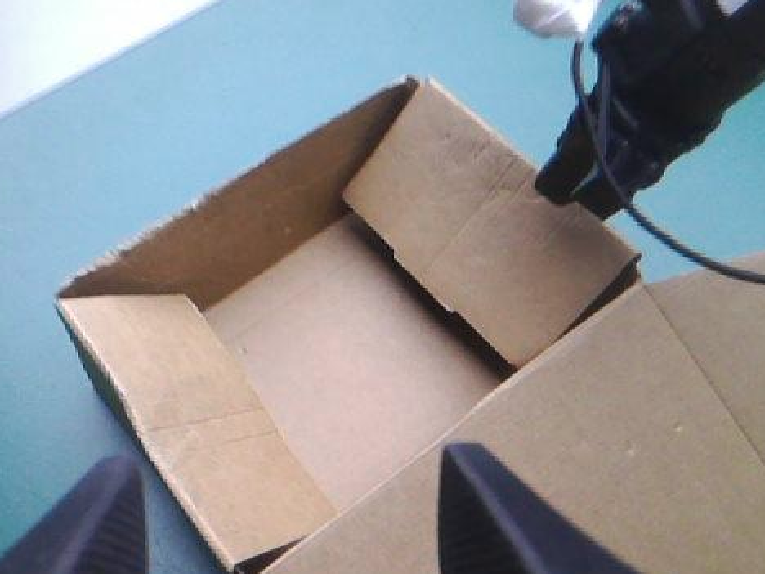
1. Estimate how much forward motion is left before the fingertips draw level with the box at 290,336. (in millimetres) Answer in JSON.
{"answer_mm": 404}
